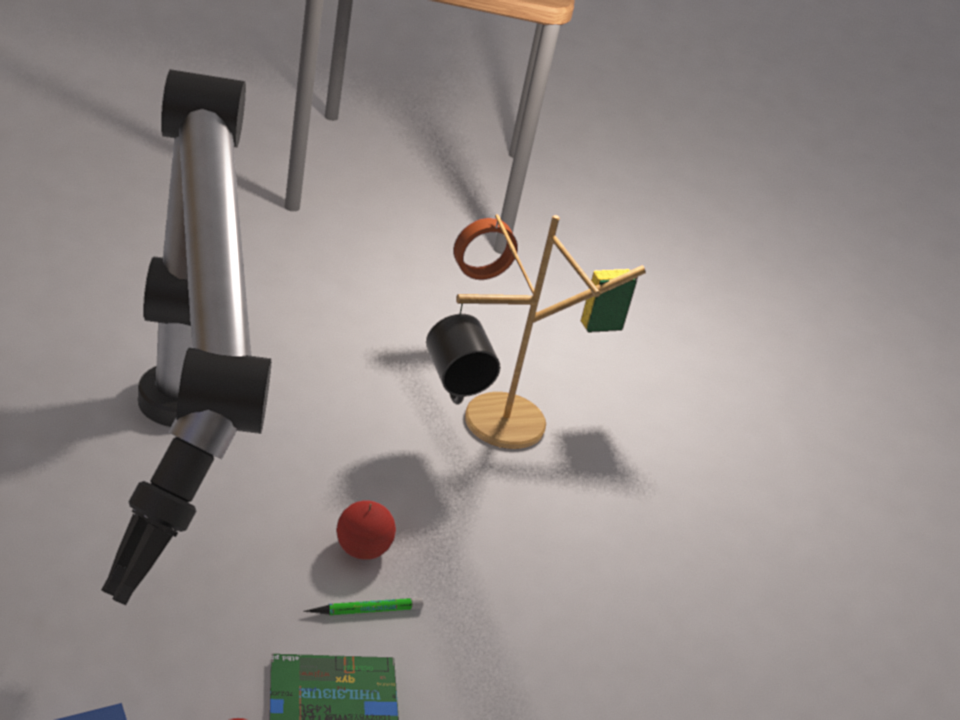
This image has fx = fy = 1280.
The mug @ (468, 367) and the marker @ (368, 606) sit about 38 cm from each other.
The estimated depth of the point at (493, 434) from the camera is 185 cm.
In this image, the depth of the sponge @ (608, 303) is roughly 181 cm.
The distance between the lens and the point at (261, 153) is 242 cm.
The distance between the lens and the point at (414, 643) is 153 cm.
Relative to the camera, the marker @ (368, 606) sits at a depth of 154 cm.
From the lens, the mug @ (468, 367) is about 177 cm away.
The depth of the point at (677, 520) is 179 cm.
